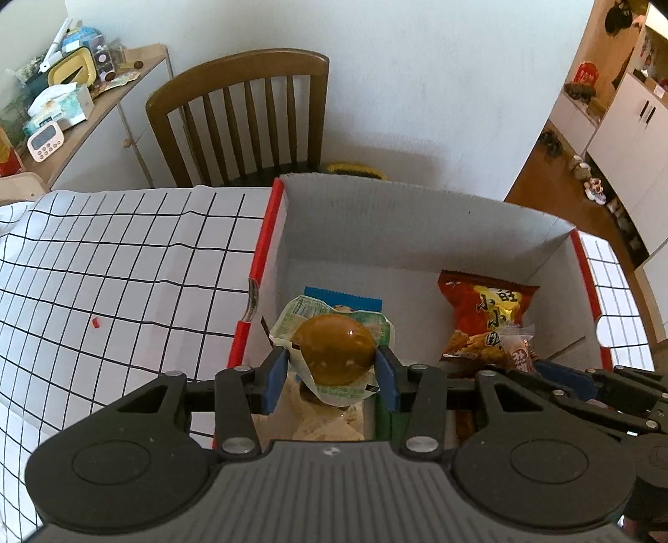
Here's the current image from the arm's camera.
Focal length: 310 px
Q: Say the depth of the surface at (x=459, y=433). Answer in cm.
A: 22.7
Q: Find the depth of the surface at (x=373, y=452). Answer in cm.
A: 5.7
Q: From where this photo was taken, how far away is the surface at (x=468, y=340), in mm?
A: 240
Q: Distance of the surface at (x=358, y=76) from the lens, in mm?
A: 796
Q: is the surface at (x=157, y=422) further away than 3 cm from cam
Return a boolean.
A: True
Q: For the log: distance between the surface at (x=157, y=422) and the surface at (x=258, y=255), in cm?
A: 14.5
